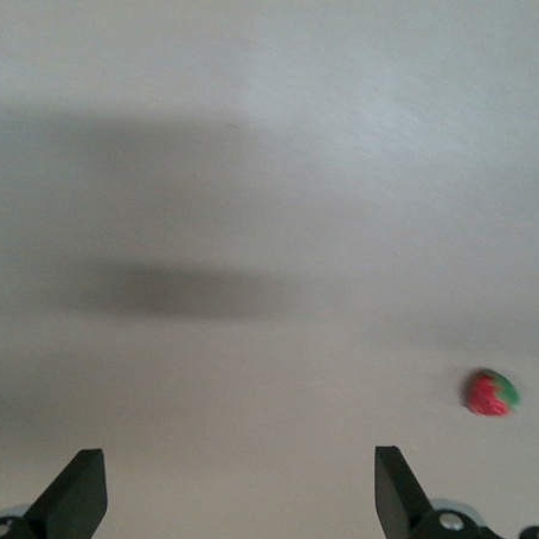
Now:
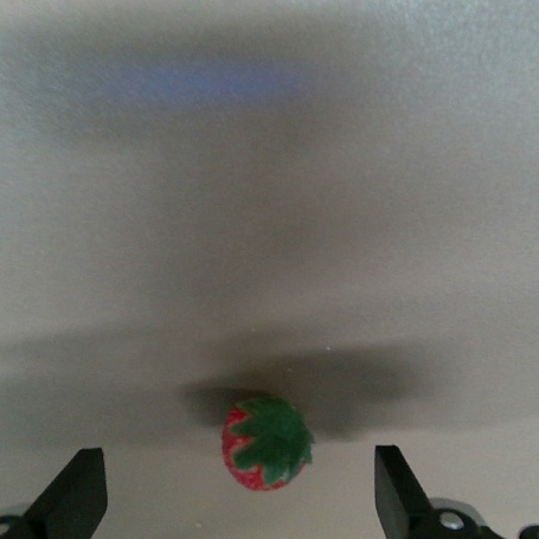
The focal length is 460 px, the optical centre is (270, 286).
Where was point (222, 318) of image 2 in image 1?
[490, 331]
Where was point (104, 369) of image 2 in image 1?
[423, 345]
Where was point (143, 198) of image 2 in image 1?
[487, 272]
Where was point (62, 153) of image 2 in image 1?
[466, 247]
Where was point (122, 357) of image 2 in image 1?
[436, 340]
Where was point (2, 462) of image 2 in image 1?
[333, 388]
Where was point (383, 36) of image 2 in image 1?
out of view
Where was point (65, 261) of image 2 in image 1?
[439, 290]
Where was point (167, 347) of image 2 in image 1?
[459, 340]
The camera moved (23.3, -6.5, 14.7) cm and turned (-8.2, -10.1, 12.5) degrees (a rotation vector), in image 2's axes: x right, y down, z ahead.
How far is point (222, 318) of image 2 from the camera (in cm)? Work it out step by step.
In image 1: (490, 331)
Lens distortion: small
Without the rotation = (490, 331) rotated by (8.2, 10.1, -12.5) degrees = (598, 203)
Disparity in x = 598 - 222 = 376 px
Pixels from centre = 598 - 270 = 328 px
Depth = (focal length · move right - pixels from centre · move ahead) / disparity = (460 · 23.3 - 328 · 14.7) / 376 = (10718 - 4821.6) / 376 = 5896.4 / 376 = 15.7 cm
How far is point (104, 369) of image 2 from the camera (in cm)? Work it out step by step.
In image 1: (423, 345)
Lens distortion: small
Without the rotation = (423, 345) rotated by (8.2, 10.1, -12.5) degrees = (521, 235)
Disparity in x = 521 - 104 = 417 px
Pixels from centre = 521 - 270 = 251 px
Depth = (focal length · move right - pixels from centre · move ahead) / disparity = (460 · 23.3 - 251 · 14.7) / 417 = (10718 - 3689.7) / 417 = 7028.3 / 417 = 16.9 cm
